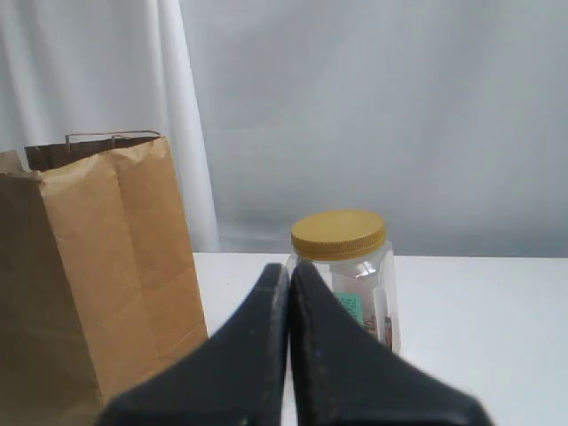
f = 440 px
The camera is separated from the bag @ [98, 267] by 35.4 cm.
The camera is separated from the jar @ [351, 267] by 40.2 cm.
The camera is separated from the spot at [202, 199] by 91.8 cm.
